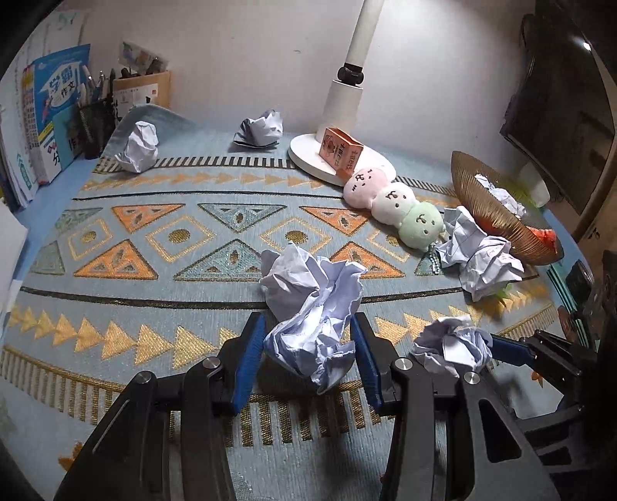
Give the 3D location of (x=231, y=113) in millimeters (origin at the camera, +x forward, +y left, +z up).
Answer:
(321, 120, 233)

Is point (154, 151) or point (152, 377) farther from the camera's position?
point (154, 151)

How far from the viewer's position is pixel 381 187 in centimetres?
23.2

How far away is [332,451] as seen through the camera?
0.095 meters

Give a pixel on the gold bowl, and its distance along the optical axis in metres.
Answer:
(498, 216), 0.221 metres

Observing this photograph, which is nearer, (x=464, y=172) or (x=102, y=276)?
(x=102, y=276)

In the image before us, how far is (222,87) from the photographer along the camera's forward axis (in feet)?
0.933

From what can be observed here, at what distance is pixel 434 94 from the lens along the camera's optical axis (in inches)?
12.78

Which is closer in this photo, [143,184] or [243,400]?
[243,400]

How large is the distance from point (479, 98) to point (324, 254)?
511 millimetres

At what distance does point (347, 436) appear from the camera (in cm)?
10.3

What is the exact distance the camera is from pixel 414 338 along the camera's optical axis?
0.155m

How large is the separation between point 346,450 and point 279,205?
0.208 meters

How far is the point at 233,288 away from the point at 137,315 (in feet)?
0.234

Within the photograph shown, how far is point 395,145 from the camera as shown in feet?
1.333

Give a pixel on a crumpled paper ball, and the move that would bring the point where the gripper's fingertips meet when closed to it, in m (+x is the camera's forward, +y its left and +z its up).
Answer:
(312, 305), offset (-0.021, -0.003, 0.012)

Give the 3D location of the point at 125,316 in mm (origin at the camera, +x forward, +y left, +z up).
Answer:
(119, 119, -40)

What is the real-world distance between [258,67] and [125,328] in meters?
0.376

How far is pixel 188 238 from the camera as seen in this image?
0.175 meters
